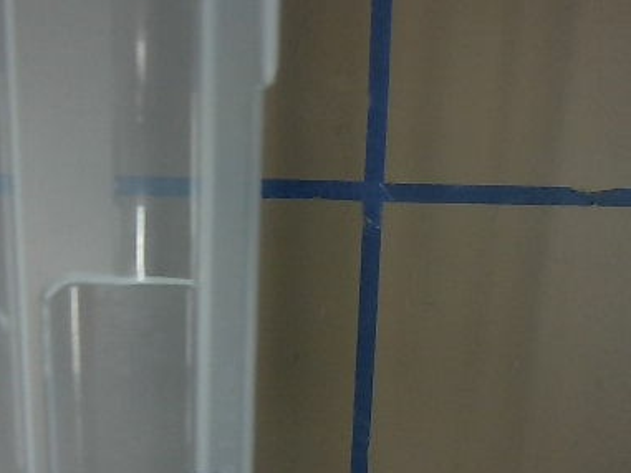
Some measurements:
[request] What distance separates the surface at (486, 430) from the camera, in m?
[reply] 0.429
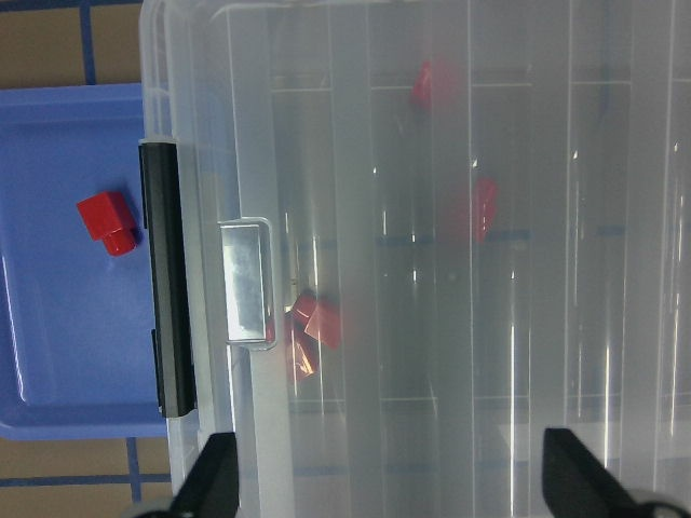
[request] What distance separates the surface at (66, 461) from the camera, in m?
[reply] 0.515
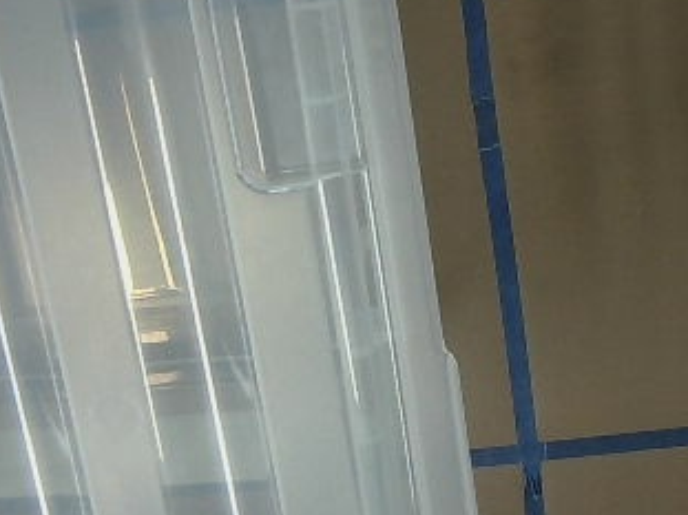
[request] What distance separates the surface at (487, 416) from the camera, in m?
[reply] 0.508
